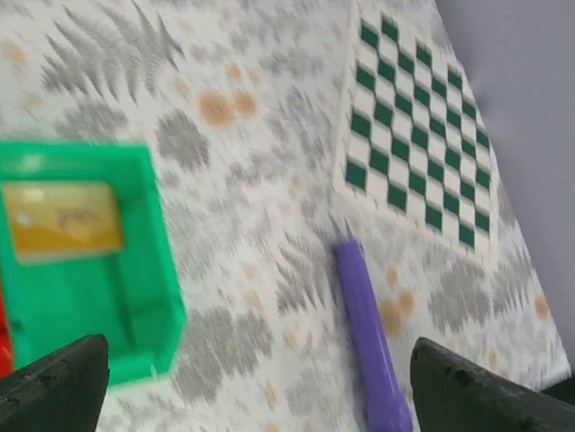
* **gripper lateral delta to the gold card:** 6.0 inches to the left
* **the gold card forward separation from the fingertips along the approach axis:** 8.2 inches
